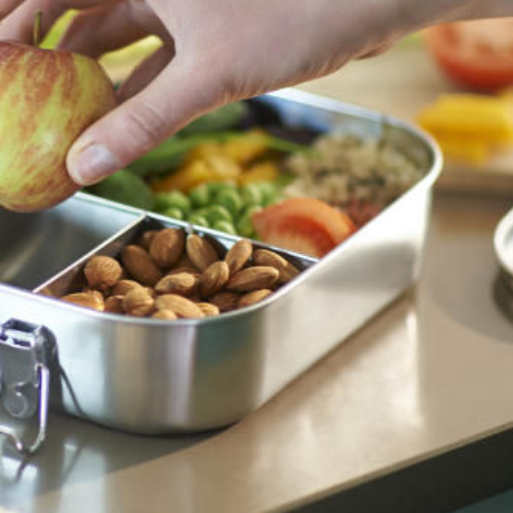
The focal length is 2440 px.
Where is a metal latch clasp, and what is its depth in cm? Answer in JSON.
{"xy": [19, 382], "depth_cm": 90.6}
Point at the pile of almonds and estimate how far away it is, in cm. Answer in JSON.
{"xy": [179, 277], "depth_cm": 92.5}
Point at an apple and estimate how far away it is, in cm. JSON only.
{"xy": [22, 120], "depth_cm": 92.6}
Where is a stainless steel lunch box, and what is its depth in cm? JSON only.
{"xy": [137, 352], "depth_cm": 88.8}
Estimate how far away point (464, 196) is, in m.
1.098
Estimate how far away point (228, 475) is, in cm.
89.5
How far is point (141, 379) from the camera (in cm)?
89.5
